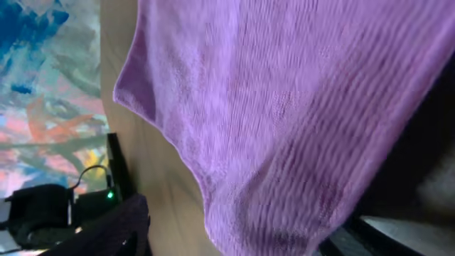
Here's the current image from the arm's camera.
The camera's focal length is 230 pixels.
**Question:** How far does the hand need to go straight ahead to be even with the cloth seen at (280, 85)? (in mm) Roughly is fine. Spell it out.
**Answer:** thirty-three millimetres

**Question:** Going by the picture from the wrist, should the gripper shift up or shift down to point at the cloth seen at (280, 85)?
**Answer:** up

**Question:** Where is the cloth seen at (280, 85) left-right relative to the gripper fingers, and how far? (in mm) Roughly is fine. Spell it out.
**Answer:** right by twenty-five millimetres

